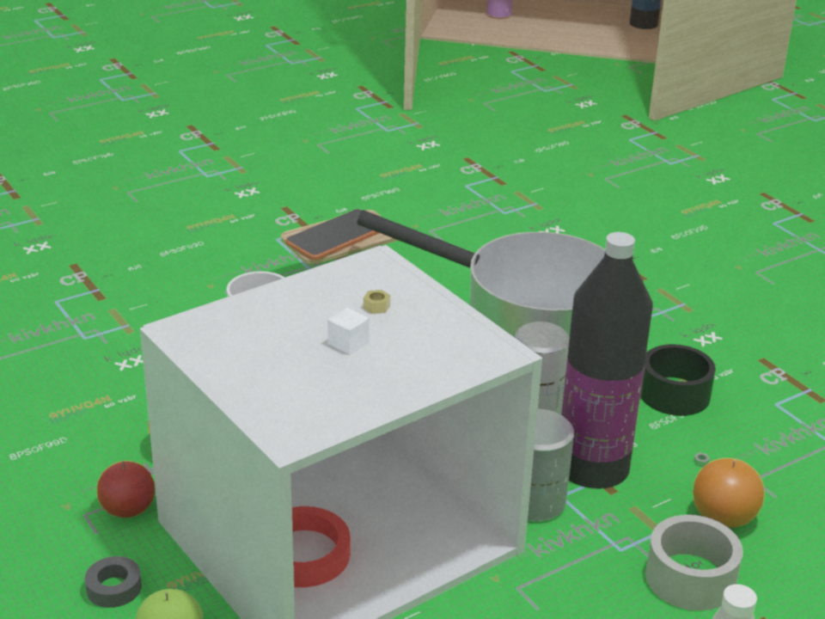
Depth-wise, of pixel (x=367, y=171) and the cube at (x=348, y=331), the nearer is the cube at (x=348, y=331).
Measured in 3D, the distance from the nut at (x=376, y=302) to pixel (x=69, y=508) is 1.4 ft.
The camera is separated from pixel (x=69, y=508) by 5.1 ft.
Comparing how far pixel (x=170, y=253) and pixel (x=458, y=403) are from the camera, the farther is pixel (x=170, y=253).
